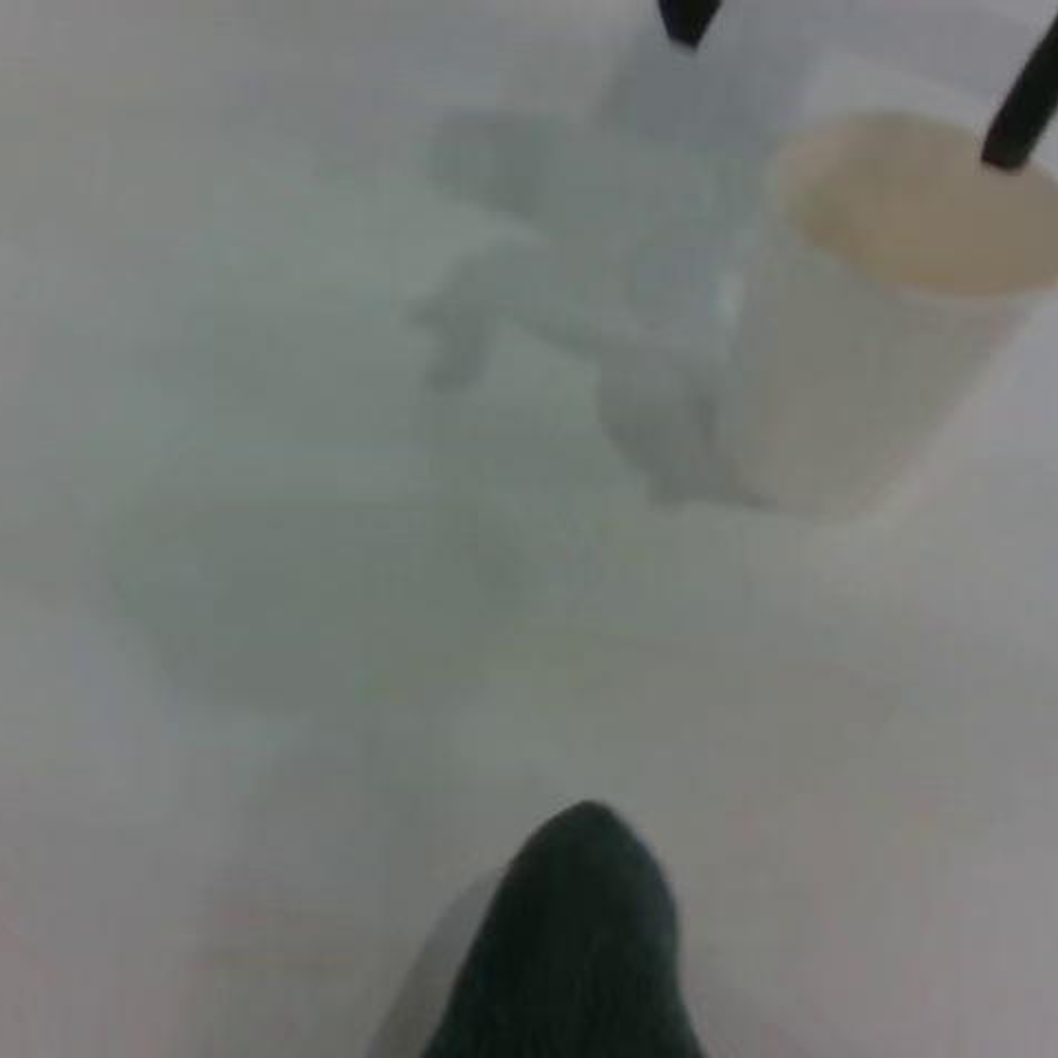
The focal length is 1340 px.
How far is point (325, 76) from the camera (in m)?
0.465
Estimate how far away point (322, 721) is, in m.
0.298
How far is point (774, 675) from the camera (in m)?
0.314
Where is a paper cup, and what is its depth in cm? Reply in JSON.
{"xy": [873, 307], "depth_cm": 28.6}
